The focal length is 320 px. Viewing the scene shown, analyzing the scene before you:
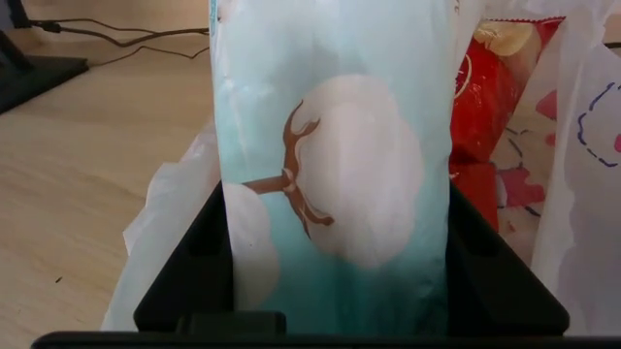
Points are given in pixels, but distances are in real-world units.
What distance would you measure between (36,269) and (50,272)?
15 millimetres

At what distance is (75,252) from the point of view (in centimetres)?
23.1

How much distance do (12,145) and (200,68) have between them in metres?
0.24

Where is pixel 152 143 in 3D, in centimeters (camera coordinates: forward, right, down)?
(32.4, -16.2, -3.0)

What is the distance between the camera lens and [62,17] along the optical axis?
0.63 meters

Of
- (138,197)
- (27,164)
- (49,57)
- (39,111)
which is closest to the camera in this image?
(138,197)

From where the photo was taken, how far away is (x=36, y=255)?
0.24 m

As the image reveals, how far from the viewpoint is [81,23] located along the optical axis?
62.0 centimetres

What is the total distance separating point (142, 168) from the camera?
0.29m

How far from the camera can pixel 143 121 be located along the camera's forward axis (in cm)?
36.4

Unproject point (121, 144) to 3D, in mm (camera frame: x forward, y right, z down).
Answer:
(333, -200, -30)

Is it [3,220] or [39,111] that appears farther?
[39,111]

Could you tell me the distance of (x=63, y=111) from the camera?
425 mm

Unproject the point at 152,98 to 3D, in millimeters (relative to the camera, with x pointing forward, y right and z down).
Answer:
(407, -204, -97)

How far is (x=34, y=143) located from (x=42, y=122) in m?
0.06

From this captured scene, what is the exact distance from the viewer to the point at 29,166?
0.33 m

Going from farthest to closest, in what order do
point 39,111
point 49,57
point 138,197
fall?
point 49,57 → point 39,111 → point 138,197

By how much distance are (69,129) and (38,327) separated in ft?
0.89

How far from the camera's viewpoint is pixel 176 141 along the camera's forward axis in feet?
1.05

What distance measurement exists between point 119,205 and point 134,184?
0.02 meters

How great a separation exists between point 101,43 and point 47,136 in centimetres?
33.3

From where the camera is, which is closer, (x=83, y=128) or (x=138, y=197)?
(x=138, y=197)

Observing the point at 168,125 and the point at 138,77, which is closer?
the point at 168,125
